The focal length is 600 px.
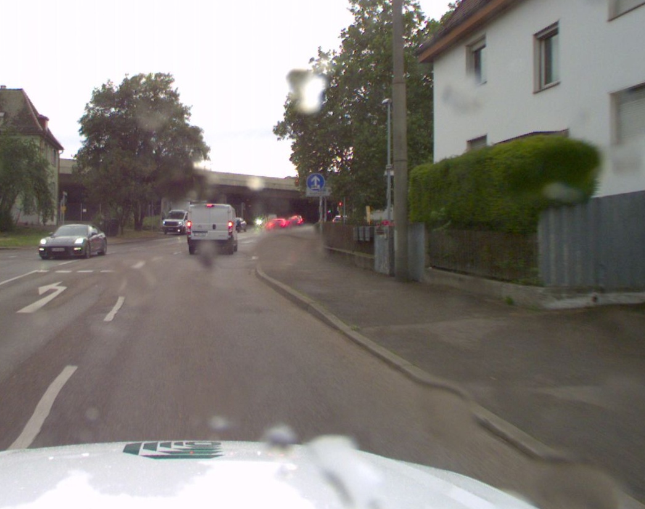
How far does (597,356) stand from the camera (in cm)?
723

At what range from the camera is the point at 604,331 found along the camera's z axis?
8.37 meters

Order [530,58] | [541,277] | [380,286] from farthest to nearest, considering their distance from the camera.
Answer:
[530,58] → [380,286] → [541,277]

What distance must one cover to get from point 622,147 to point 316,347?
29.4 ft

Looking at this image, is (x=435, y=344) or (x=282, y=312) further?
(x=282, y=312)

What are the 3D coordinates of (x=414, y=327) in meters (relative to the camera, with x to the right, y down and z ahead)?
(1.09, 0.94, 8.63)

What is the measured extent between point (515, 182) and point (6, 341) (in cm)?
773

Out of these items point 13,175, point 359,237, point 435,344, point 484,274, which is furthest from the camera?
point 13,175

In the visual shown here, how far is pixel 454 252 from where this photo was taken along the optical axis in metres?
12.4

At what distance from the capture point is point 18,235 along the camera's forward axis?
37746 millimetres

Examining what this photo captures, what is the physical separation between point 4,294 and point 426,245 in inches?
356

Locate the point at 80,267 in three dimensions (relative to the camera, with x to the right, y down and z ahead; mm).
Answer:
(-8158, 497, 18952)

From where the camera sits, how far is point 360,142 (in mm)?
38090

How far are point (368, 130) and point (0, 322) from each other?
3268 centimetres

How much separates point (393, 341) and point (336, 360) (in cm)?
102

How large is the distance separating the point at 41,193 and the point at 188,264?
74.5 ft

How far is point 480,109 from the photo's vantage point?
18.5m

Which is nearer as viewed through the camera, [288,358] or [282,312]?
[288,358]

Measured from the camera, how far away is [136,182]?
52354 mm

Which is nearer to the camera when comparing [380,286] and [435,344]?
[435,344]

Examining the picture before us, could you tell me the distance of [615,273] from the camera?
10003mm

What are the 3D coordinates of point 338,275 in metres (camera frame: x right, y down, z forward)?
(0.22, 0.49, 15.47)

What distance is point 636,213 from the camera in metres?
10.0
